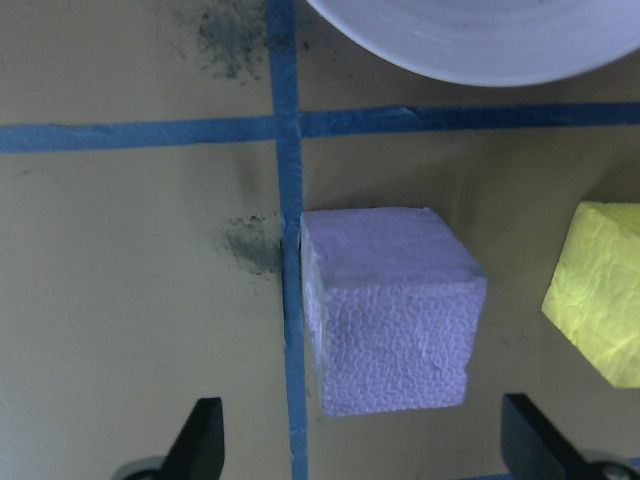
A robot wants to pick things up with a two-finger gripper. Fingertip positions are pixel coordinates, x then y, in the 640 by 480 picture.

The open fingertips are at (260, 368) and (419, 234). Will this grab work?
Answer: No

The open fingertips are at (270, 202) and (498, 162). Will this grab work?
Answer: No

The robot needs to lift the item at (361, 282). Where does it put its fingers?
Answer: [[318, 375], [470, 230]]

